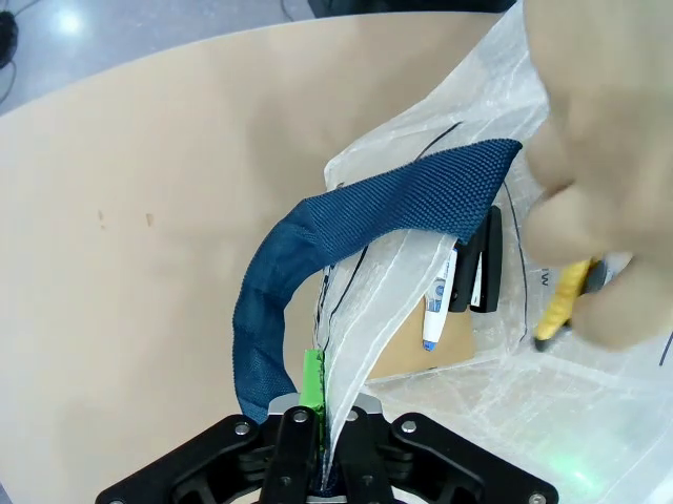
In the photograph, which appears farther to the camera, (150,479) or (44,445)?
(44,445)

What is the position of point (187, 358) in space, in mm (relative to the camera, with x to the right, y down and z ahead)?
(-163, 90, 367)

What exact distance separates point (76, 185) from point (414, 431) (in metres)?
0.425

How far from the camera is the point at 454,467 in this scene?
0.083m

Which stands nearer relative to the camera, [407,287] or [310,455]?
[310,455]

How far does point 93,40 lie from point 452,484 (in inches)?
66.74

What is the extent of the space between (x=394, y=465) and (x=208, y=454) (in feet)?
0.168

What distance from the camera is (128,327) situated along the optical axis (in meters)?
0.355

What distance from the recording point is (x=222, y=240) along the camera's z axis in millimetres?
374

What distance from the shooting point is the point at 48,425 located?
1.082ft

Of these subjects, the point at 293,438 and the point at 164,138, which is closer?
the point at 293,438

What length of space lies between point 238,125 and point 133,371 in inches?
11.32

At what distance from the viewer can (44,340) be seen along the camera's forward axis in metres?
0.333

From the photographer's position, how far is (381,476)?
0.080 m

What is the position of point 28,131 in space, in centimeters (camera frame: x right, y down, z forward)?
(-38.4, -17.2, 32.4)

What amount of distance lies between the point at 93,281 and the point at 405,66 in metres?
0.433

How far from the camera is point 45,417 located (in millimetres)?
329

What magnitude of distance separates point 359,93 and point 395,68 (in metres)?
0.060

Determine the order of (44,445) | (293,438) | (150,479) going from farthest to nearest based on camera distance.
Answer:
(44,445)
(293,438)
(150,479)

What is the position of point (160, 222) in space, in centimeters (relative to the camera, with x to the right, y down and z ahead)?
(-19.2, -5.3, 36.2)

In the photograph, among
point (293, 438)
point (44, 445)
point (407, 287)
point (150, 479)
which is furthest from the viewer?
point (44, 445)

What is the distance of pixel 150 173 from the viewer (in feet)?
1.180

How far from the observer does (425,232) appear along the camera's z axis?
11.9cm
